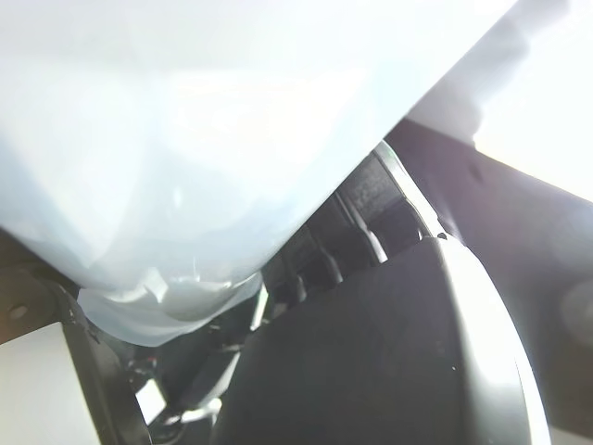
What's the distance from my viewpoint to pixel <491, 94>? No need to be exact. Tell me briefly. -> Roughly 37 cm from the viewpoint.
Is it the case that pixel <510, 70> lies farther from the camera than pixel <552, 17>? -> Yes
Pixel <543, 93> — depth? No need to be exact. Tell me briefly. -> Roughly 35 cm from the viewpoint.
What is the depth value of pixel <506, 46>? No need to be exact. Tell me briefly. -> About 33 cm.
